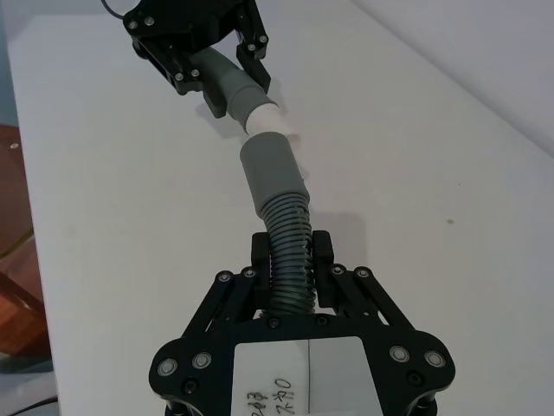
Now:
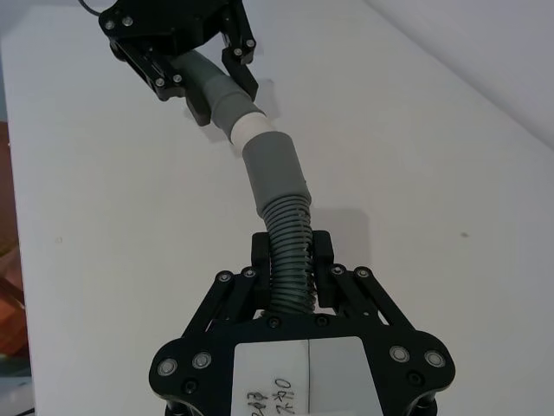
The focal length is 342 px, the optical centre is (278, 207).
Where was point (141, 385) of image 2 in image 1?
hidden
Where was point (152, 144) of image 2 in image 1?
[165, 141]
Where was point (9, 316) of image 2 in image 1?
[12, 316]
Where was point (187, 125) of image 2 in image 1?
[198, 123]
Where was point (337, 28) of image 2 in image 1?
[339, 31]
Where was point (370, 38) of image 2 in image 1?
[370, 41]
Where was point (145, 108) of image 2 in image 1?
[157, 107]
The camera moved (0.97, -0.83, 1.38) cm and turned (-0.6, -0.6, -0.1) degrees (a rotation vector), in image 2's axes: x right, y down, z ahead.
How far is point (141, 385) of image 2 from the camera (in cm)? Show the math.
Match in image 1: hidden, so can't triangulate
Estimated depth ≈ 18.5 cm
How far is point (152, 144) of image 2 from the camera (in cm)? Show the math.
Match in image 1: (165, 141)
Lens distortion: small
Corrected for the turn = (165, 141) rotated by (0.6, 0.6, 0.1) degrees = (169, 137)
Shift in x = 169 − 152 = 17 px
Pixels from centre = 169 − 278 = -109 px
Depth = (focal length × move right − pixels from centre × move ahead) / shift = (342 × 0.97 − (-109) × 1.38) / 17 = (331.74 − (-150.42)) / 17 = 482.16 / 17 = 28.4 cm
